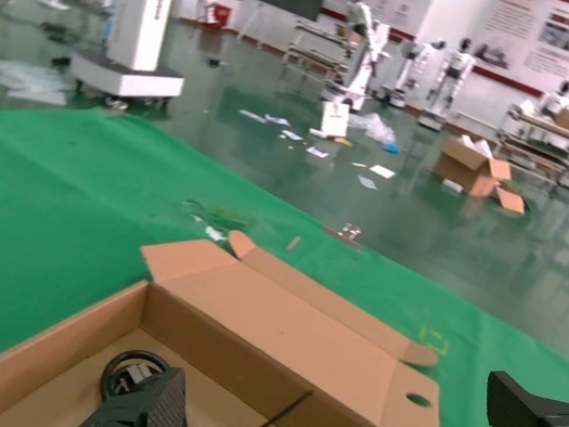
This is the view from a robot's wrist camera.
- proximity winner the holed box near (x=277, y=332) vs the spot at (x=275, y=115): The holed box near (x=277, y=332)
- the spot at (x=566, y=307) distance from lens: 262 centimetres
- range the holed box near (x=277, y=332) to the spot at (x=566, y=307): 291 centimetres
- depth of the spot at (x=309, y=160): 334 centimetres
